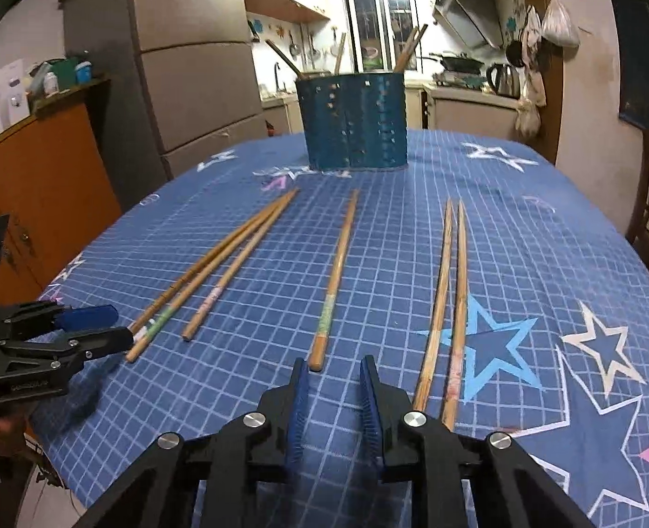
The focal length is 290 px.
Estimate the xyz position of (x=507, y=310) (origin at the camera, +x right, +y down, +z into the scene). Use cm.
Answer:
(11.6, 2.7, 15.4)

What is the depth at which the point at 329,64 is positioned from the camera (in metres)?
2.726

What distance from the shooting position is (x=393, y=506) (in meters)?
0.081

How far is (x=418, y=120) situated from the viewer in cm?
248.1

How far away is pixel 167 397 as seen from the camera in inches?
5.38

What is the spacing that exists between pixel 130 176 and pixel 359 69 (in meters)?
2.989

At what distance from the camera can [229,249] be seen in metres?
0.252

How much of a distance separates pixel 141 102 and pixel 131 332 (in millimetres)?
835

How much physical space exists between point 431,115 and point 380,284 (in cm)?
159.2

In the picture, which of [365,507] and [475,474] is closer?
[475,474]

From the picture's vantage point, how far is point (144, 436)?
0.378 ft

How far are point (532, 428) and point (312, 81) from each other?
1.368ft

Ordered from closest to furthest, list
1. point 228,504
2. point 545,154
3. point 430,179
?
point 228,504 → point 430,179 → point 545,154

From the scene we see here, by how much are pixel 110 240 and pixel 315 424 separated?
0.428 metres

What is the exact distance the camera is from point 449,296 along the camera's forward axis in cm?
17.2

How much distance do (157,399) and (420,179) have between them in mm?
352

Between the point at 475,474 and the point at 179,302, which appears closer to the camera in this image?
the point at 475,474

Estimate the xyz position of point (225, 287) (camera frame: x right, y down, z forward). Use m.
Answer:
(-0.076, 0.017, 0.211)

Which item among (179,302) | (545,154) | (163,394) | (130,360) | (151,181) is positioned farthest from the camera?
(545,154)

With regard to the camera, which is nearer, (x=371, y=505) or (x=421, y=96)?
(x=371, y=505)

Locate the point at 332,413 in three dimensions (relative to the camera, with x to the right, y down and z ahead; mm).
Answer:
(4, 70, 122)

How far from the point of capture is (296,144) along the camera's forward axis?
1.926ft

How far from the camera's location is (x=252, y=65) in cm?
98.7
